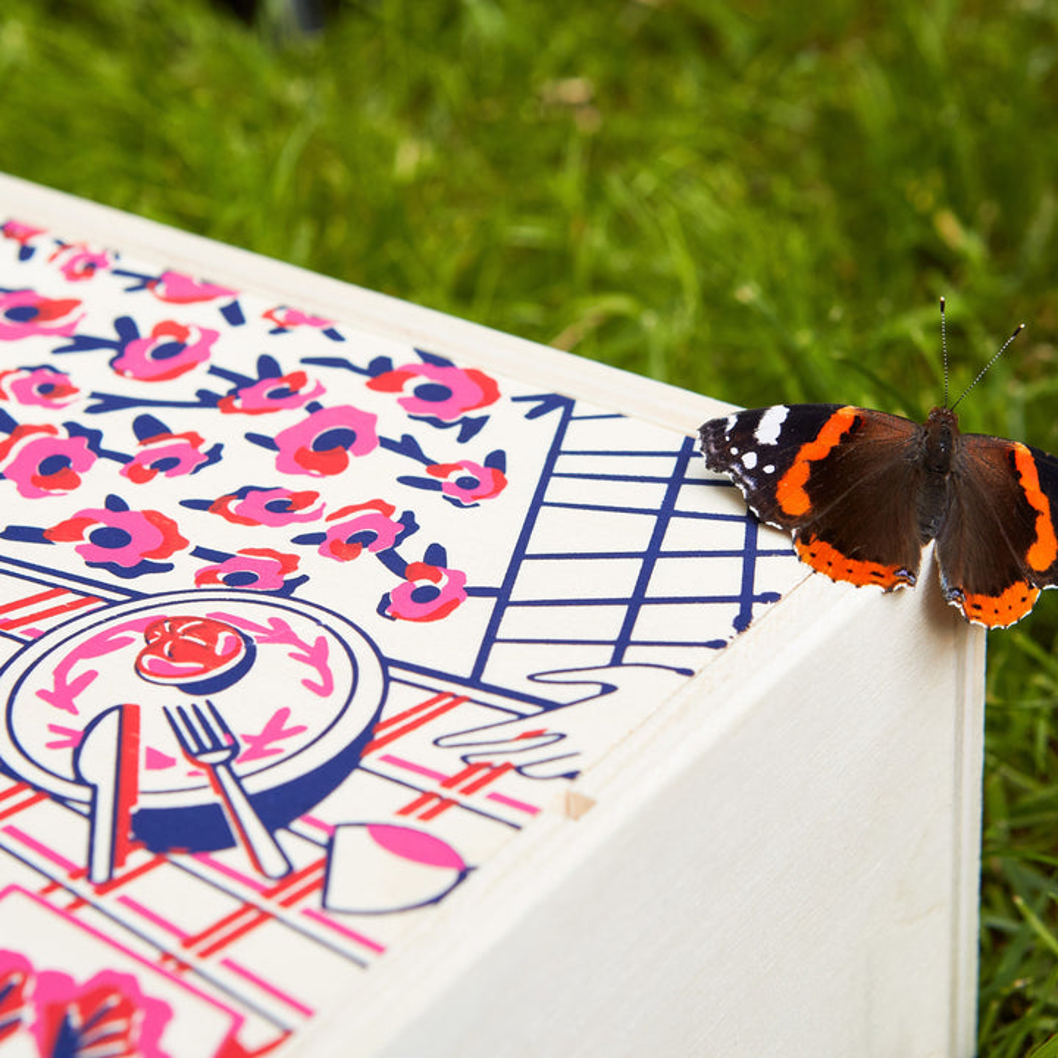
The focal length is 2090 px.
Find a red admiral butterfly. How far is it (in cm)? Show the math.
Location: (901, 497)
Opposite edges: (701, 435), (1057, 547)
Size in the image = √((1057 − 701)² + (547 − 435)²) = 373 px
Physical size ≈ 5.3 cm
Depth = focal length × physical size / size in the image = 2090 × 5.3 / 373 = 29.7 cm
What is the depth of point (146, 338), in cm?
36.3
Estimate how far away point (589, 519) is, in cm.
30.9
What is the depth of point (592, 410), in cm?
33.4
